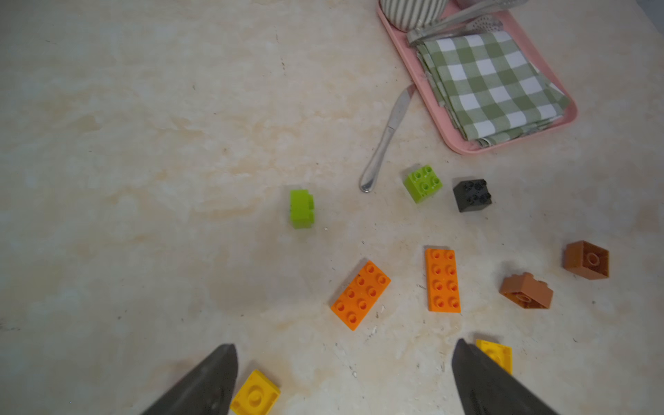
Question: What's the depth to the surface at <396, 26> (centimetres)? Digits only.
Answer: 35.7

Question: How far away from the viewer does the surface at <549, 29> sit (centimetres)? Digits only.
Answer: 41.3

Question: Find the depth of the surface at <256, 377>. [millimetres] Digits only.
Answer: 210

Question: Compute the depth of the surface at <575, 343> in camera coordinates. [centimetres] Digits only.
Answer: 25.1

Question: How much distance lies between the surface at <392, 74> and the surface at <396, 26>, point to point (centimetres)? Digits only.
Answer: 7.6

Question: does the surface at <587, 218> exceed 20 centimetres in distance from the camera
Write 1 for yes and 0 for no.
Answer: 1

